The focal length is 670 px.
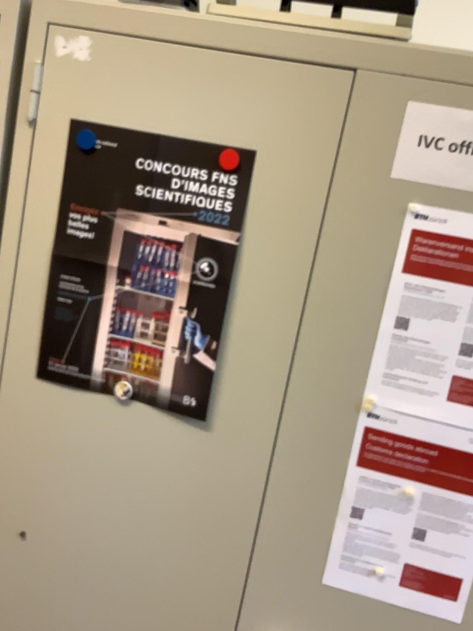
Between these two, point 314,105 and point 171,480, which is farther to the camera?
point 171,480

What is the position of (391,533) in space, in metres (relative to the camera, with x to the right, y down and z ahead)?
(0.23, 0.33, 1.02)

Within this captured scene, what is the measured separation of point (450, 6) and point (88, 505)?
120 centimetres

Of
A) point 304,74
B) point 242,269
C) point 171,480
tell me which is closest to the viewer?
point 304,74

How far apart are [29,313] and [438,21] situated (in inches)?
39.6

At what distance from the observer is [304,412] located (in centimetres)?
102

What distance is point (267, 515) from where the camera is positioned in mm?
1057

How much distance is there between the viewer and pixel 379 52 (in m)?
0.92

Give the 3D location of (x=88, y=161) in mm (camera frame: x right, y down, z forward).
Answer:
(-229, -238, 1021)

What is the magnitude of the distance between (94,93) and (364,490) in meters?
0.73

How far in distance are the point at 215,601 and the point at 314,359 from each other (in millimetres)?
436

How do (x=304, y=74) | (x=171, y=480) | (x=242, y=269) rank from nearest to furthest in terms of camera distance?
(x=304, y=74), (x=242, y=269), (x=171, y=480)

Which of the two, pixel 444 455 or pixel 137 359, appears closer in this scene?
pixel 444 455

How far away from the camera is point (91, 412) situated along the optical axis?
109 cm

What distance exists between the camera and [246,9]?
48.9 inches

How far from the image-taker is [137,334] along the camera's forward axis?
1047 millimetres

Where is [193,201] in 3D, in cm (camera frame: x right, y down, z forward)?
(-6, -17, 99)

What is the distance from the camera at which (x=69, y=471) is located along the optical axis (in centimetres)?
112

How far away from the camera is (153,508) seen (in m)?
1.10

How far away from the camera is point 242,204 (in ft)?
3.23

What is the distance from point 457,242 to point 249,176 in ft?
1.01

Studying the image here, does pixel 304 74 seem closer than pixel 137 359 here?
Yes

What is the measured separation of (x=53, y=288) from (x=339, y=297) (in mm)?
451
